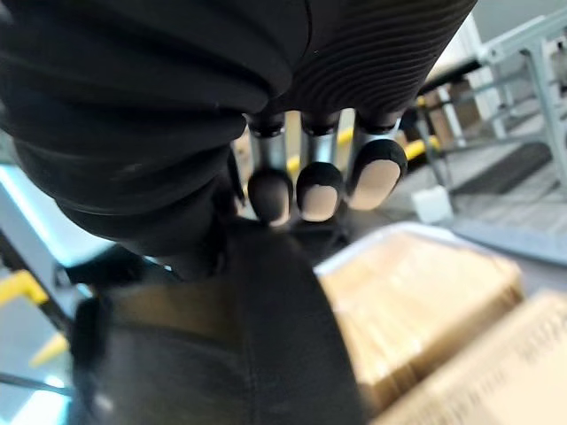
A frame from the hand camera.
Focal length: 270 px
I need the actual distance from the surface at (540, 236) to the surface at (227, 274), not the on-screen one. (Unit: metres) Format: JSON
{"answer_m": 0.222}
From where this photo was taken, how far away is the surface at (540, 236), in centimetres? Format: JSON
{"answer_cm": 18.7}
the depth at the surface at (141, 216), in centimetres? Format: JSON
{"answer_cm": 7.5}
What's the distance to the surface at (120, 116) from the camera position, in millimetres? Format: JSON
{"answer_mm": 52}
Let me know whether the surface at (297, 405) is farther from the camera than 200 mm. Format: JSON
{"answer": false}
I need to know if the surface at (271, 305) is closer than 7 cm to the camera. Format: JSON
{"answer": false}
